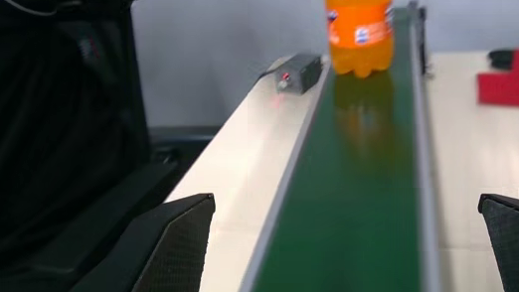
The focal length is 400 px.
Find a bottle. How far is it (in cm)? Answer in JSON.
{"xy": [358, 7], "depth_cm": 36.1}
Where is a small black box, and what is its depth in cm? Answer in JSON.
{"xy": [298, 72], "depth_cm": 51.2}
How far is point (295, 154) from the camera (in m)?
0.29
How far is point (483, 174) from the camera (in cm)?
35.2
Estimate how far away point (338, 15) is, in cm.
37.2
